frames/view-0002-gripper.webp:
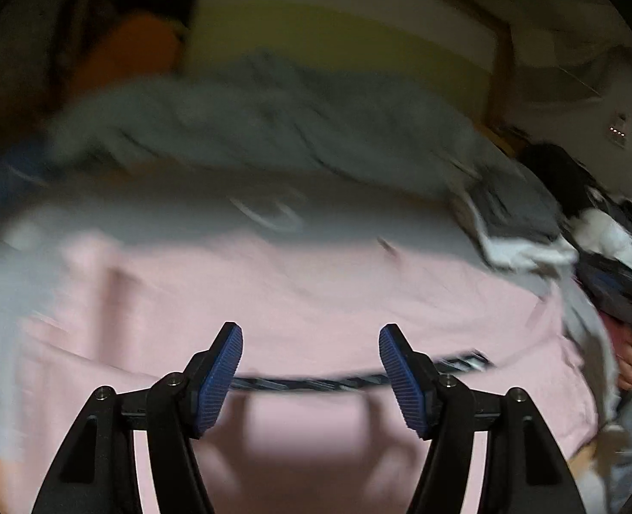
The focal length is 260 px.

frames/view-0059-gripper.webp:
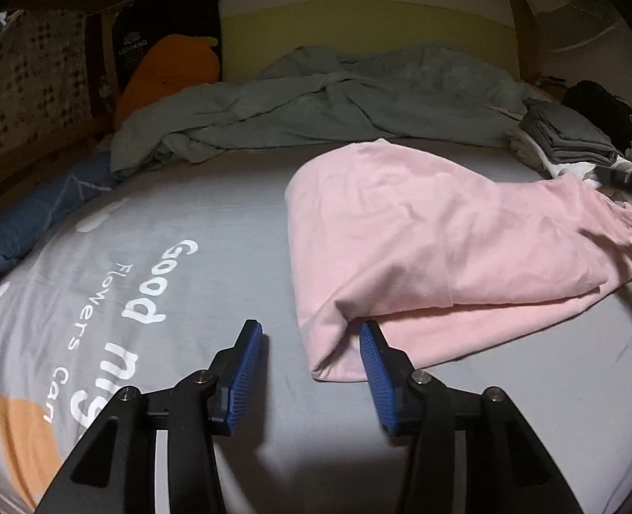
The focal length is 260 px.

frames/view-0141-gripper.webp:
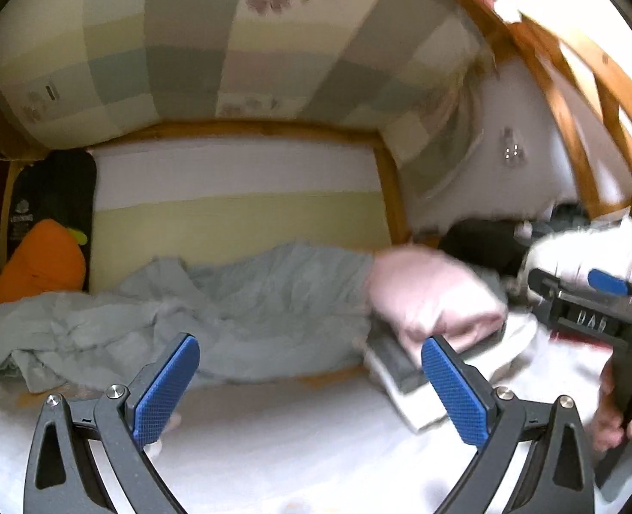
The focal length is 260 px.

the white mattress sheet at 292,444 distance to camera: 24.2cm
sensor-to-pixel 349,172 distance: 129.9cm
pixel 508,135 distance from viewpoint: 72.4cm
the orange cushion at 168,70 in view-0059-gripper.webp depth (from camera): 65.7cm
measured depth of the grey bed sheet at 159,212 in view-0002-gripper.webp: 31.8cm
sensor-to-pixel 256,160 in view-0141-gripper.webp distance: 110.2cm
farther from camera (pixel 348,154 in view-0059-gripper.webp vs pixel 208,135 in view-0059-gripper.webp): pixel 208,135 in view-0059-gripper.webp
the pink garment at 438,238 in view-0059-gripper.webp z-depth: 12.0cm
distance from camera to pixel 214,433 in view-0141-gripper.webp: 26.8cm
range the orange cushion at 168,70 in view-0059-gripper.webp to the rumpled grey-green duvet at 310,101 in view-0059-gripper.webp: 60.8cm
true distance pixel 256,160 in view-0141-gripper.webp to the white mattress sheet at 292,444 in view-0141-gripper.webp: 110.0cm
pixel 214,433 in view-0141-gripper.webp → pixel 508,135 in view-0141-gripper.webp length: 120.0cm
